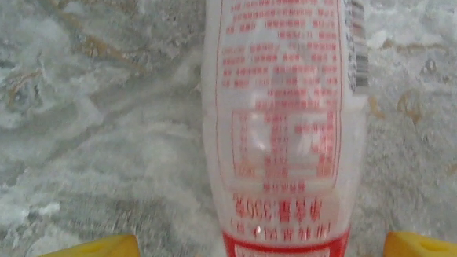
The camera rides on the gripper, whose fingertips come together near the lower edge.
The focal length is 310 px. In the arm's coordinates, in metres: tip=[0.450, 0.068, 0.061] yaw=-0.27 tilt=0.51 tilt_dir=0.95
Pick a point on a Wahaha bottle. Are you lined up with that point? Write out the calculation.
Wahaha bottle: at (285, 64)
Going straight down, the gripper lands at: (259, 250)
Gap right in the image ≈ 0.004 m
Gap up in the image ≈ 0.053 m
Image right, in the arm's axes = (cos(yaw), sin(yaw)) = (cos(-0.27), sin(-0.27)) = (0.964, -0.267)
Image up, in the arm's axes = (-sin(yaw), cos(yaw)) = (0.267, 0.964)
Move = gap right × image right + gap up × image up = 0.004 × (0.964, -0.267) + 0.053 × (0.267, 0.964) = (0.018, 0.050) m
Goal = tip + move = (0.450, 0.068) + (0.018, 0.050) = (0.468, 0.118) m
Length of the move = √(0.018² + 0.050²) = 0.053 m
Lined up (within 0.02 m)? 0.053 ≥ 0.02, so no
